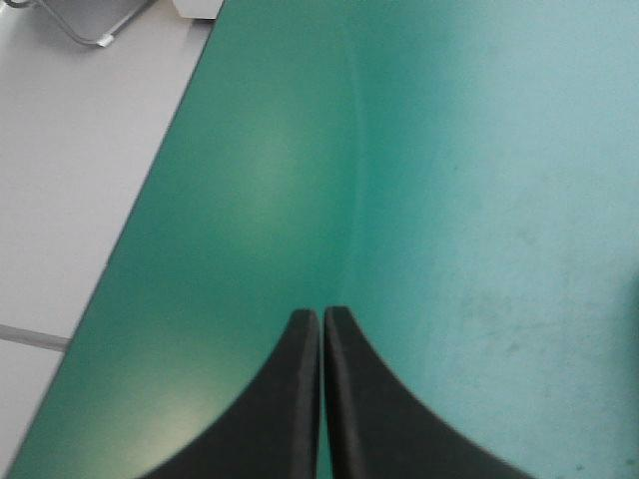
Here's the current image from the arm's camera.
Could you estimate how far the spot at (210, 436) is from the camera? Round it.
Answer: The spot at (210, 436) sits about 0.07 m away.
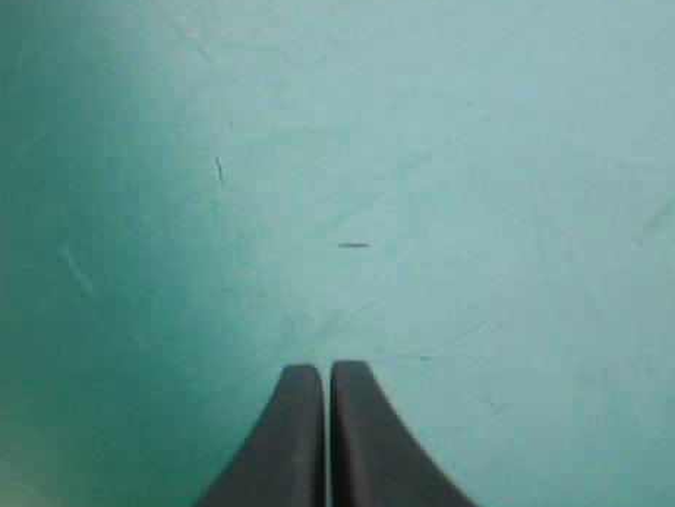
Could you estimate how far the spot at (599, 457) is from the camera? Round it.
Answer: The spot at (599, 457) sits about 0.24 m away.
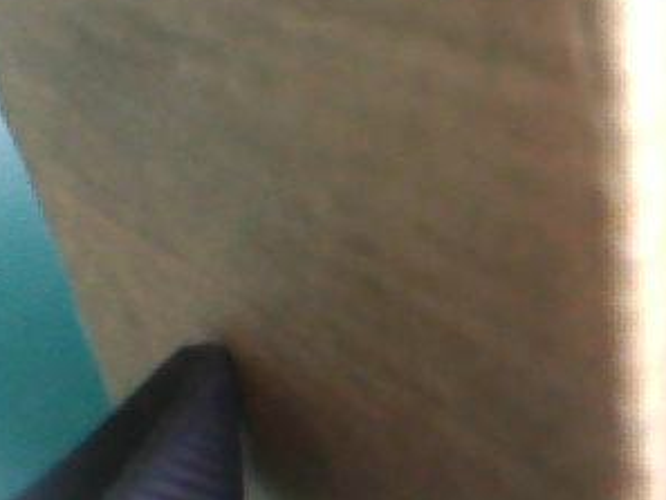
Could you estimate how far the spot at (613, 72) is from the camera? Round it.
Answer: The spot at (613, 72) sits about 0.06 m away.
